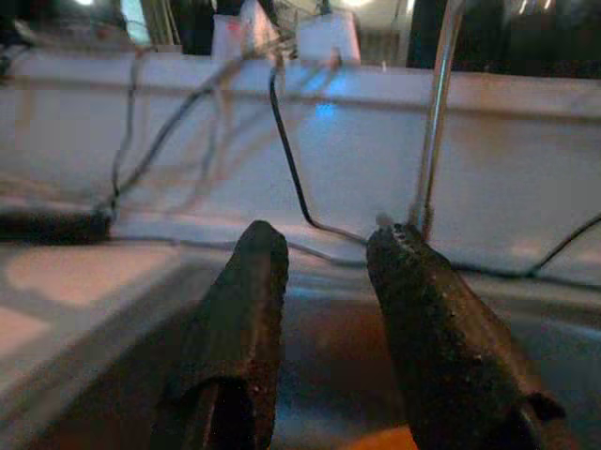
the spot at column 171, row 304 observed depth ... 0.345 meters
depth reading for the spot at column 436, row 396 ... 0.063 meters
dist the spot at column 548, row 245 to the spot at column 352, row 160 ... 0.261 meters
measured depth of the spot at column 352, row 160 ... 0.451 meters
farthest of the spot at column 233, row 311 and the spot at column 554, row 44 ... the spot at column 554, row 44
